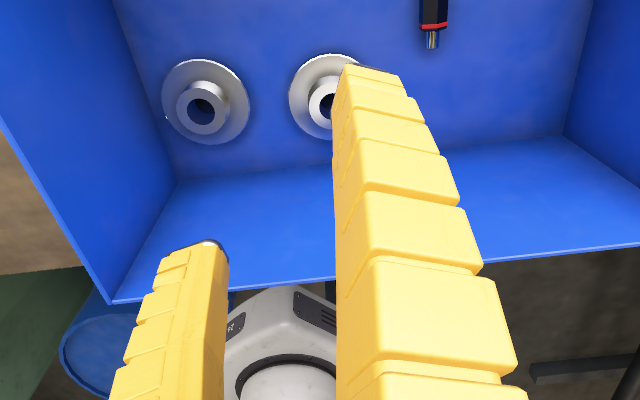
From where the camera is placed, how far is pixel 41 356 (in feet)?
3.216

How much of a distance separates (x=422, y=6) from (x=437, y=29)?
0.021 m

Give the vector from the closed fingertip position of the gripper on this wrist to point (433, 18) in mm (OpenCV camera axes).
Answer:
(89, -155, 162)

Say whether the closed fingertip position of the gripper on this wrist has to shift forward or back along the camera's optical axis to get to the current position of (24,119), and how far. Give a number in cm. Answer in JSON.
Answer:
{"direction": "forward", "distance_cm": 6.2}

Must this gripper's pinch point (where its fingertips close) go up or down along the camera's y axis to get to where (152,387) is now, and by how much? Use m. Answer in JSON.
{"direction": "down", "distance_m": 0.035}

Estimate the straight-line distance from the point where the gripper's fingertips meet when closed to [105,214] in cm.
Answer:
19.3

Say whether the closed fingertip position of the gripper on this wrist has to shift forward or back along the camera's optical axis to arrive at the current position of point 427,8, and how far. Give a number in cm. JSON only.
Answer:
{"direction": "forward", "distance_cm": 16.0}

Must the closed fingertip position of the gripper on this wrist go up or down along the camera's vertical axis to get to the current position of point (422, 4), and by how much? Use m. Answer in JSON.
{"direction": "up", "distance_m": 0.166}

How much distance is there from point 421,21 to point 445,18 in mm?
19

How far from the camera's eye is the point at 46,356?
99.6cm

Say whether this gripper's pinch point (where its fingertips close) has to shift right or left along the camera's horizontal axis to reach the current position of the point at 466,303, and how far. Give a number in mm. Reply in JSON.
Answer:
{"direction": "right", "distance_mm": 17}

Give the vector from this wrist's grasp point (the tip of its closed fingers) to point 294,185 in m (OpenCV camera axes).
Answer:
(-0.025, -0.025, 0.219)

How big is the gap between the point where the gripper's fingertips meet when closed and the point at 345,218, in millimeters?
73

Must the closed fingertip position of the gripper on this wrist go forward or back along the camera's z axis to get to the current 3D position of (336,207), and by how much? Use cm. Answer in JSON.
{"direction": "back", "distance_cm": 5.4}

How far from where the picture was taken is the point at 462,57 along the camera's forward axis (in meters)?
0.339

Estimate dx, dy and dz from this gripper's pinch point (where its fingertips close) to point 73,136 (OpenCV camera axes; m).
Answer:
(-0.156, -0.051, 0.099)

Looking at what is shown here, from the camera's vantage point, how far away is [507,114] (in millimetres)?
369

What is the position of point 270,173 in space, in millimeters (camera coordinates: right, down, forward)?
(-50, -27, 386)

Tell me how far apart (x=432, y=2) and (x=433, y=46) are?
3.4cm

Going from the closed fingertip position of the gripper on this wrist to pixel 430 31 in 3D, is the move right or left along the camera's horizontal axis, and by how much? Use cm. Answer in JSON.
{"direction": "right", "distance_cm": 8.9}
